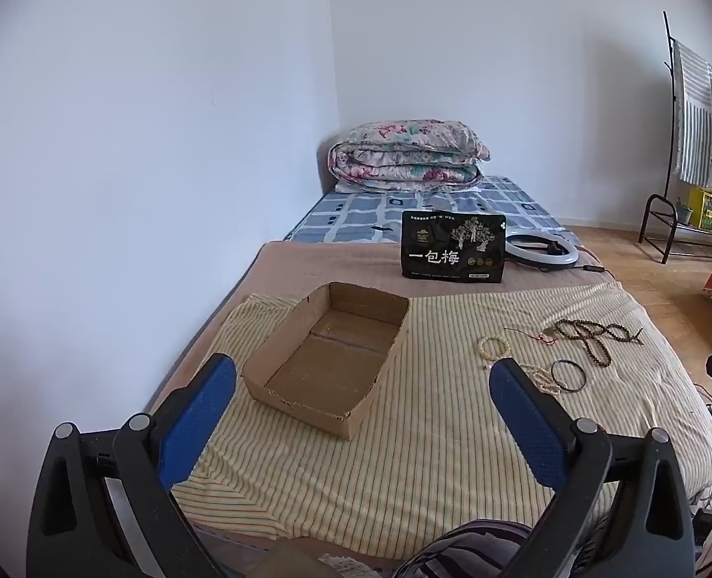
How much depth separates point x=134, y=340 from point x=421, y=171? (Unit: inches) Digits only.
35.9
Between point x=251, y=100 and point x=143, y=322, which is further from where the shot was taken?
point x=251, y=100
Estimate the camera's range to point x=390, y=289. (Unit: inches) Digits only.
26.2
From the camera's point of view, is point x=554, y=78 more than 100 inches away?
no
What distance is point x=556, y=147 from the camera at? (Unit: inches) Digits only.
59.0
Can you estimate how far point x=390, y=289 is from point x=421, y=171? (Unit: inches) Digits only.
34.2
